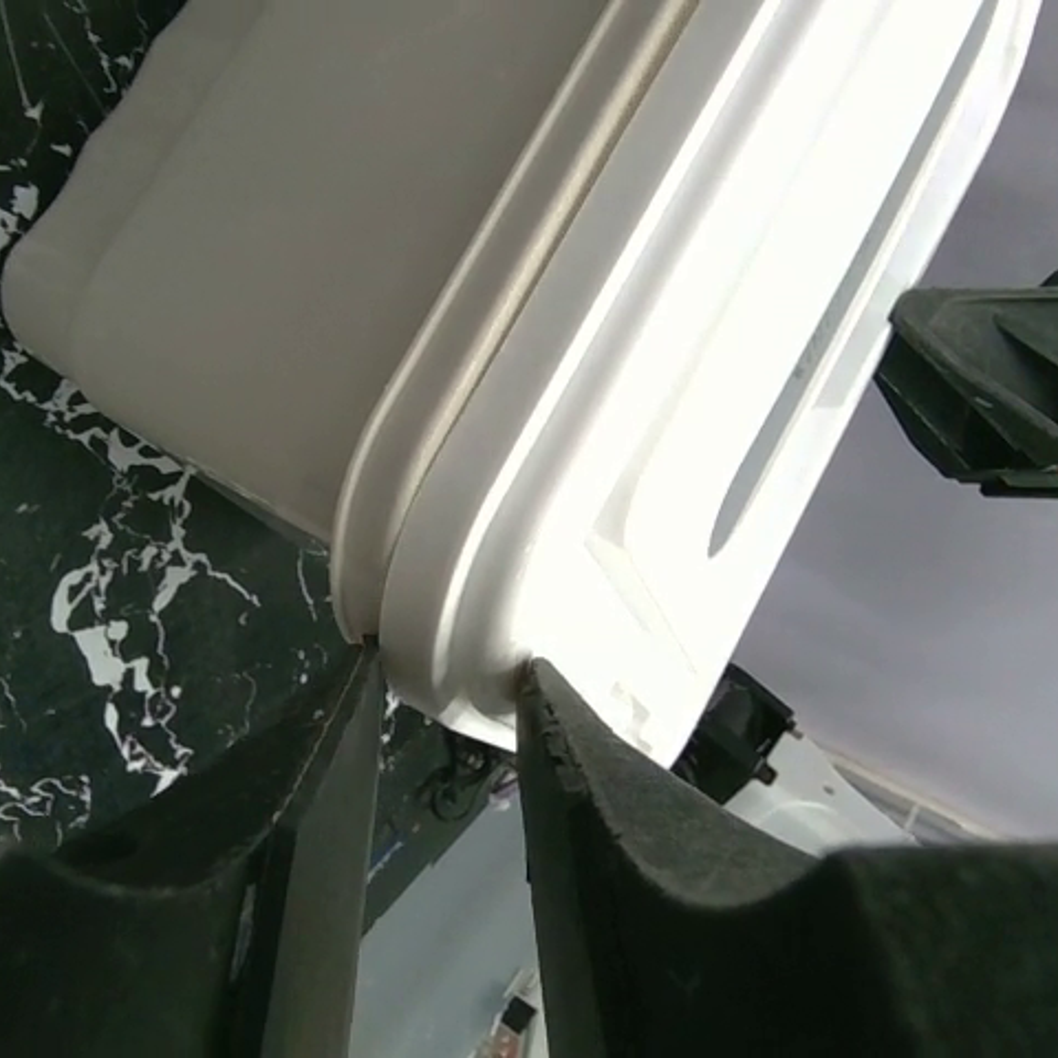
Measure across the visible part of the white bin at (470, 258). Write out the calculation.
True size ≈ 21.4 cm
Edges: (145, 62), (848, 417)
Size in pixels = √((848 - 145)² + (417 - 62)²) = 788 px
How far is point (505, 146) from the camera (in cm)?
14.5
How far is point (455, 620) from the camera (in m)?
0.134
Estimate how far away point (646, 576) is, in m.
0.178
